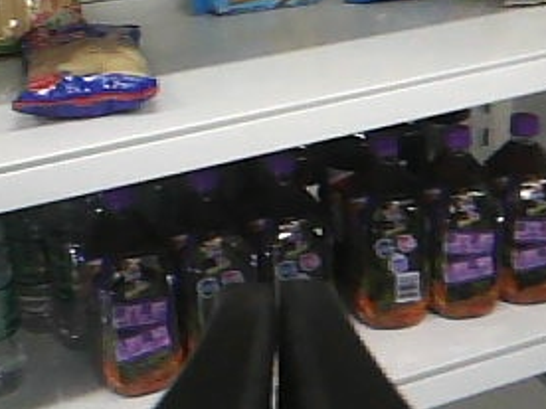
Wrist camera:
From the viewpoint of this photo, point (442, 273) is 1023 mm away.
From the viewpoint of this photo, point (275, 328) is 104 mm away.
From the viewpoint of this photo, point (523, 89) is 879 mm away.
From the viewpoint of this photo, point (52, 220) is 979 mm away.
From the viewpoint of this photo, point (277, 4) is 1063 mm away.
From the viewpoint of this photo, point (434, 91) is 844 mm away.
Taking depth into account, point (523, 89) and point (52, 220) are 471 mm apart.
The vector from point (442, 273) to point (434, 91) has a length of 248 mm.
